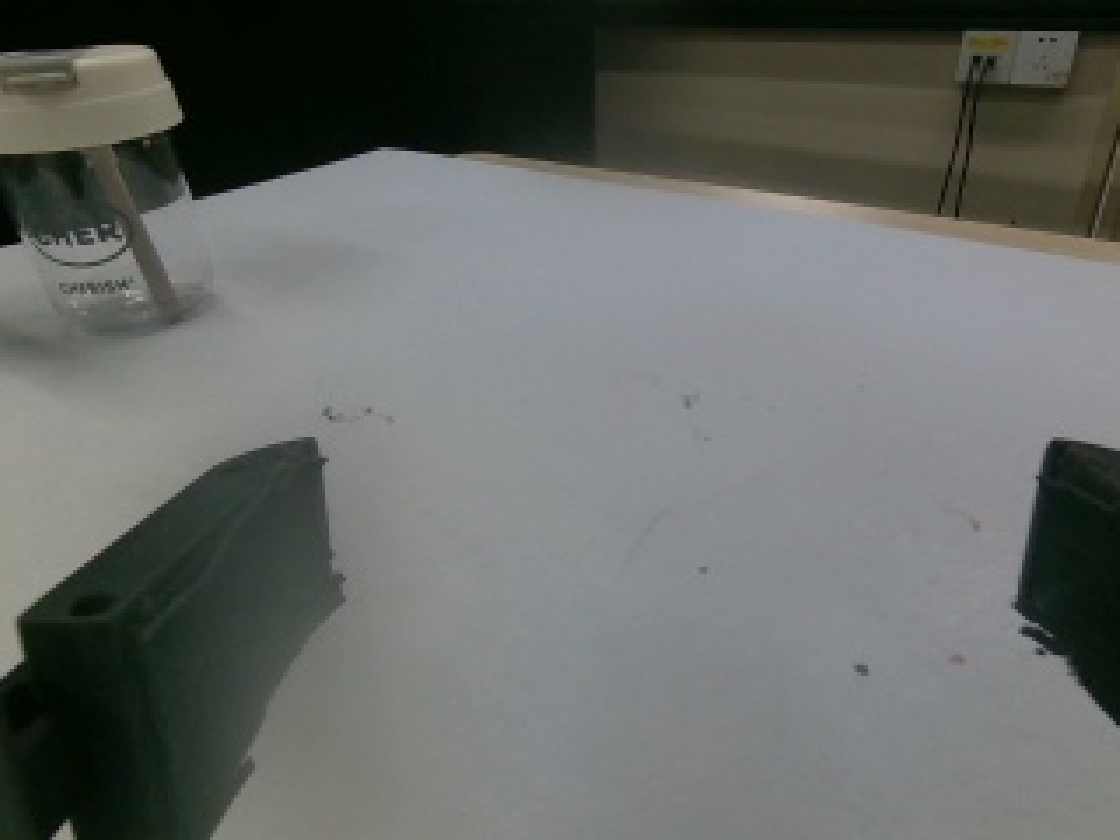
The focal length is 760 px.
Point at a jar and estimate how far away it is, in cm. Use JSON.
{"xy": [82, 183], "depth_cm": 31.4}
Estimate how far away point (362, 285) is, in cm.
39.4
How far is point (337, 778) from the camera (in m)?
0.157
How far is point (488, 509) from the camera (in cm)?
23.1
